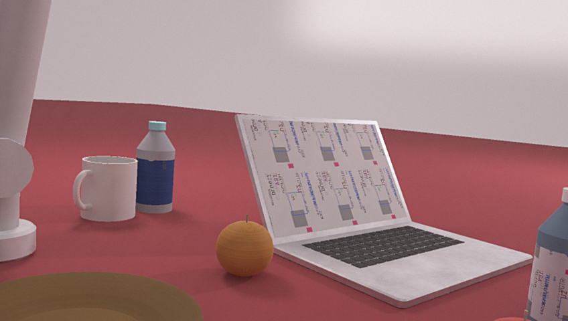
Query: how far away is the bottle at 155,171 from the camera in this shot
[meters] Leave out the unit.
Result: 0.890
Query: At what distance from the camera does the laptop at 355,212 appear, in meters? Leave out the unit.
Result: 0.863
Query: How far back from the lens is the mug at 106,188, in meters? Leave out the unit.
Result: 0.815
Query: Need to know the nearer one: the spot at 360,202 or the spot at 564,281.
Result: spot at 564,281
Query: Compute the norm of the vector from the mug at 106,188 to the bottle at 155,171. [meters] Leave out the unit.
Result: 0.099
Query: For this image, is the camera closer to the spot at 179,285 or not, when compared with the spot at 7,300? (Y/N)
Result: N.
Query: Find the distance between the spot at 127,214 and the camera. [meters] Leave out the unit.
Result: 0.843
